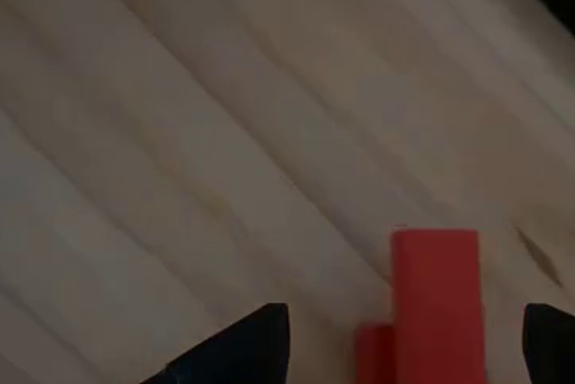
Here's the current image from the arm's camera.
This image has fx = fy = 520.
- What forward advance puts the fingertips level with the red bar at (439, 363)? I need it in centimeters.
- approximately 1.9 cm
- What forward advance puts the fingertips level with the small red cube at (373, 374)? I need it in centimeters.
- approximately 3.3 cm
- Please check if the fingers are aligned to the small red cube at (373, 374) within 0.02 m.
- no
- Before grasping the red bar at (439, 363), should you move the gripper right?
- yes
